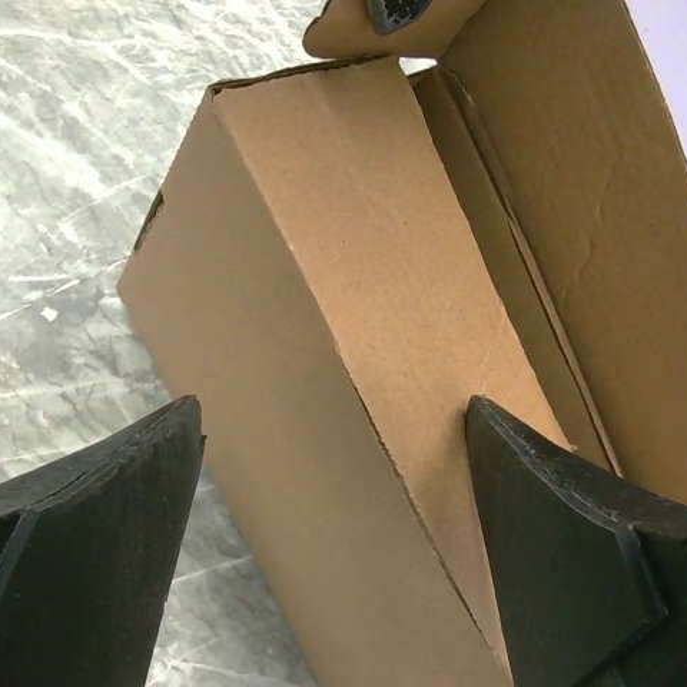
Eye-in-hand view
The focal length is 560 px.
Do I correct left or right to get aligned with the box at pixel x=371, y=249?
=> right
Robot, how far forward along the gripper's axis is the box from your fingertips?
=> 2.8 centimeters
